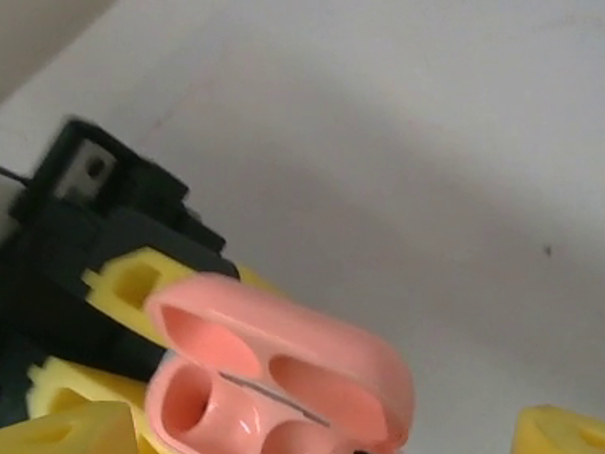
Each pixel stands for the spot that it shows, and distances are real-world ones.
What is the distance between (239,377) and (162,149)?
1.154 ft

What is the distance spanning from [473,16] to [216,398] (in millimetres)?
329

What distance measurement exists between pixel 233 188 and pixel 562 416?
13.26 inches

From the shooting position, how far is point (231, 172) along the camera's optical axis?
41.7 cm

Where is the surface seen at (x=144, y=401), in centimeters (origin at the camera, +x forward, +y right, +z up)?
(15.5, -3.8, -4.2)

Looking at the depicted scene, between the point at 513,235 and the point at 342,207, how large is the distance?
98 mm

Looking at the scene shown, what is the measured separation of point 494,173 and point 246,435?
23.5 cm

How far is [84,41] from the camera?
0.60 metres

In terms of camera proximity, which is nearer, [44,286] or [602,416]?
[44,286]

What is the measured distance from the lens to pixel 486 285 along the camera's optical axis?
0.30m

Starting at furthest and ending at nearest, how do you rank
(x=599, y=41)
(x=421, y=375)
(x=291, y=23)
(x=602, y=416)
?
(x=291, y=23) → (x=599, y=41) → (x=421, y=375) → (x=602, y=416)

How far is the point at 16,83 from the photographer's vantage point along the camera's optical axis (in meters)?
0.67

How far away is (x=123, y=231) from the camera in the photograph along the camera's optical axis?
0.16 m

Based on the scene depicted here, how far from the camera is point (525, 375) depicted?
0.27m

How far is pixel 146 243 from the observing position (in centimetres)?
16.0

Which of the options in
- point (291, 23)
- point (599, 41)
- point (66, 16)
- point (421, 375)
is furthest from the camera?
point (66, 16)

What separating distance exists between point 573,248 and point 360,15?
0.23 m

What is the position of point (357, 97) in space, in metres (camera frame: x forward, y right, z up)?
(0.402, 0.035, 0.083)

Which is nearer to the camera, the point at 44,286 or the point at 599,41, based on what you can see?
the point at 44,286

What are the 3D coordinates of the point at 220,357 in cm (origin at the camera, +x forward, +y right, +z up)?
(13.6, -1.7, -2.8)

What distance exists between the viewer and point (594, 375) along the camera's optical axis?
0.26 m

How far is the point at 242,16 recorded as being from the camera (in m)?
0.50

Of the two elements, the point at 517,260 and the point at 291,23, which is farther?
the point at 291,23
